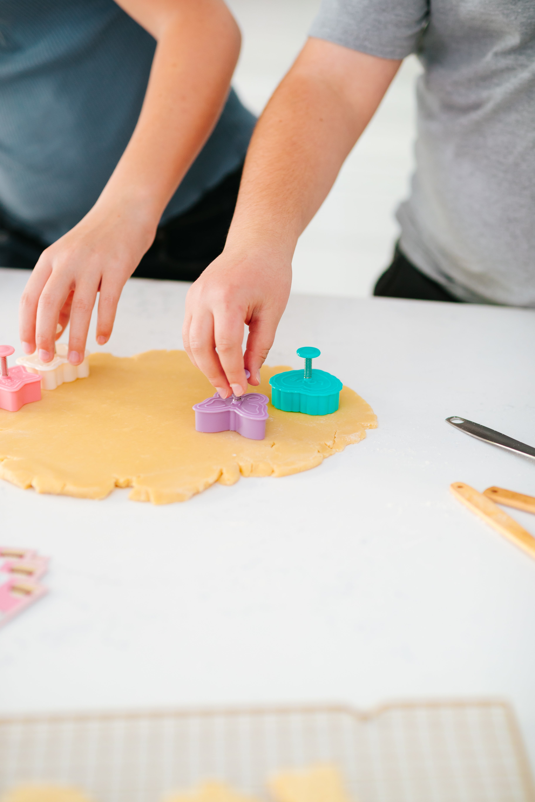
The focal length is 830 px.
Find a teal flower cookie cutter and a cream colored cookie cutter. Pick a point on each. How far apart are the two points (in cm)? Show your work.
Teal flower cookie cutter: pixel (305, 388), depth ≈ 69.3 cm
Cream colored cookie cutter: pixel (55, 367), depth ≈ 70.6 cm
Difference in the image plane ≈ 21.4 cm
Depth difference = 70.6 - 69.3 = 1.3 cm
Distance = √(difference in the image plane² + depth difference²) = √(21.4² + 1.3²) = 21.4 cm
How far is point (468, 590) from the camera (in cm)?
52.8
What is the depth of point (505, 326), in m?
0.869
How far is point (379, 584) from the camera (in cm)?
53.0
